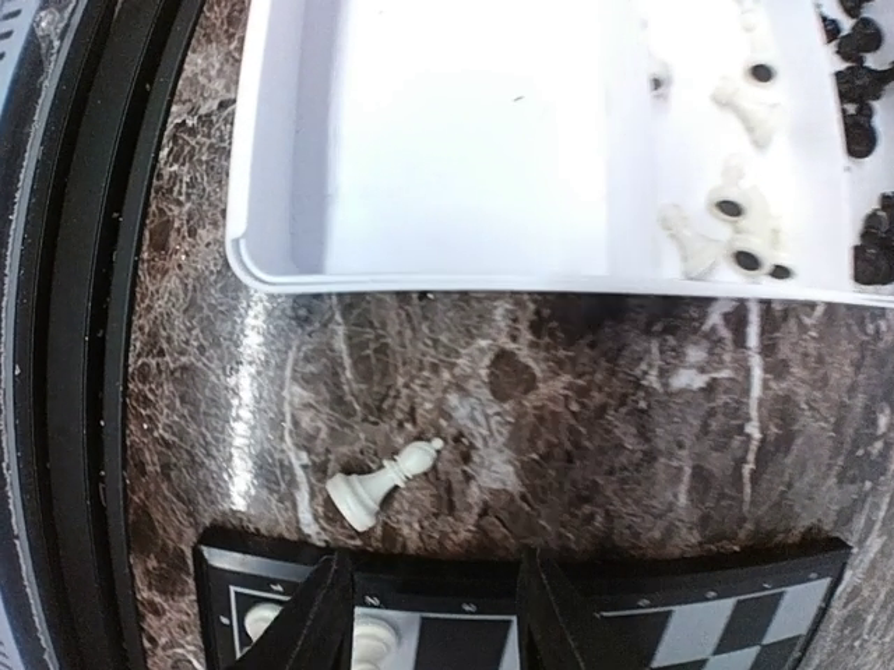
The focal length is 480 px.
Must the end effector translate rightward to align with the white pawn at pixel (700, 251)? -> yes
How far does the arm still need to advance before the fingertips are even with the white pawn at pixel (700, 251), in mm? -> approx. 75mm
